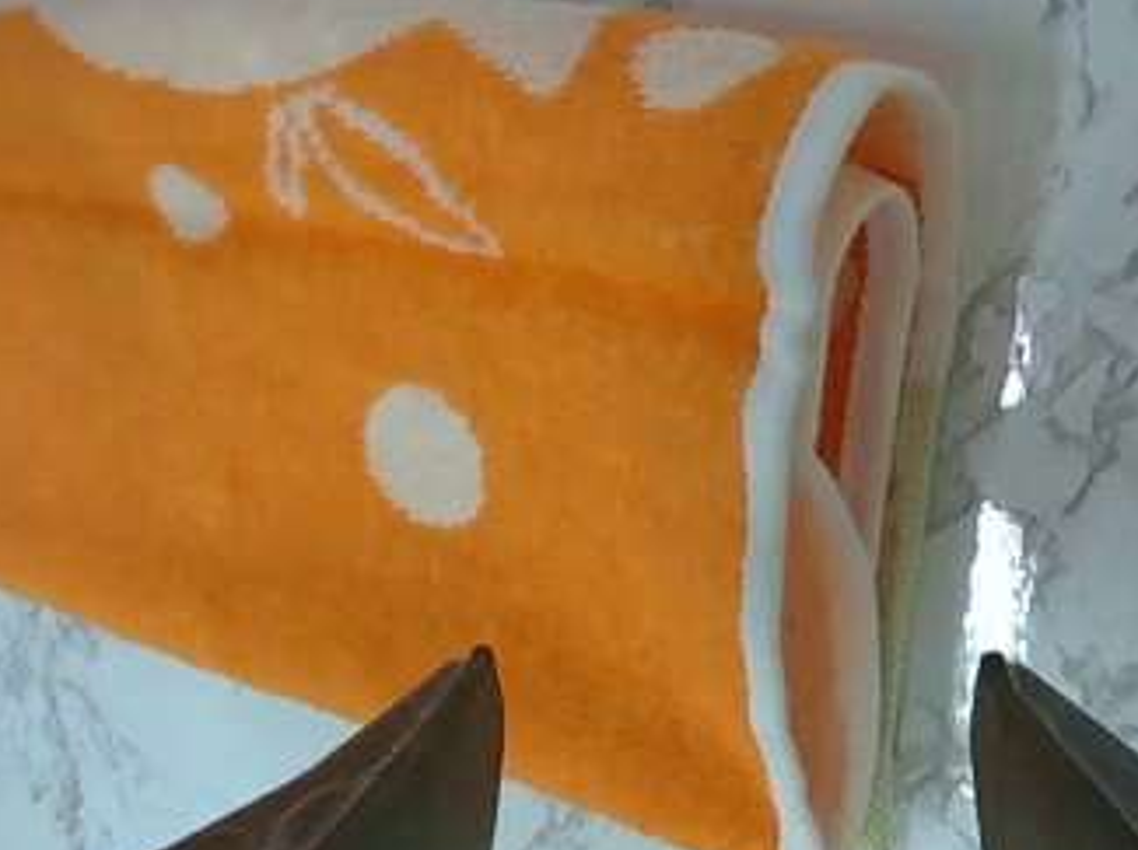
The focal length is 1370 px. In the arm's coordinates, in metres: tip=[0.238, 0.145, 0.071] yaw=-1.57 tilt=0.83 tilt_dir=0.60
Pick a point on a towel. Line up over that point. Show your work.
Towel: pixel (330, 341)
Spot straight below the gripper: (895, 604)
Offset right in the picture ≈ -0.100 m
Offset up in the picture ≈ 0.031 m
Picture right, in the arm's axes = (cos(yaw), sin(yaw)) = (cos(-1.57), sin(-1.57)) = (0.001, -1.000)
Picture up, in the arm's axes = (-sin(yaw), cos(yaw)) = (1.000, 0.001)
Move = offset right × picture right + offset up × picture up = -0.100 × (0.001, -1.000) + 0.031 × (1.000, 0.001) = (0.031, 0.100) m
New position = tip + move = (0.238, 0.145) + (0.031, 0.100) = (0.269, 0.245) m
Length of the move = √(0.031² + 0.100²) = 0.105 m
Lined up before moving (within 0.02 m)? 0.105 ≥ 0.02, so no
